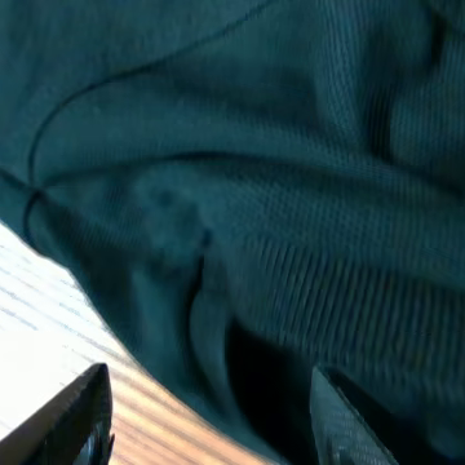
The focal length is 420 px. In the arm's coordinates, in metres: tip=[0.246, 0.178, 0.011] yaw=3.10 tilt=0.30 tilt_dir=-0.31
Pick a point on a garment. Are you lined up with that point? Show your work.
Garment: pixel (318, 180)
Going straight down, the gripper lands at: (236, 349)
Offset right in the picture ~ 0.016 m
Offset up in the picture ~ 0.044 m
Picture right, in the arm's axes = (cos(yaw), sin(yaw)) = (cos(3.10), sin(3.10)) = (-0.999, 0.042)
Picture up, in the arm's axes = (-sin(yaw), cos(yaw)) = (-0.042, -0.999)
Move = offset right * picture right + offset up * picture up = 0.016 * (-0.999, 0.042) + 0.044 * (-0.042, -0.999) = (-0.018, -0.043) m
New position = tip + move = (0.246, 0.178) + (-0.018, -0.043) = (0.228, 0.135) m
Distance to move = sqrt((-0.018)**2 + (-0.043)**2) = 0.047 m
Lined up (within 0.02 m)? 0.047 >= 0.02, so no
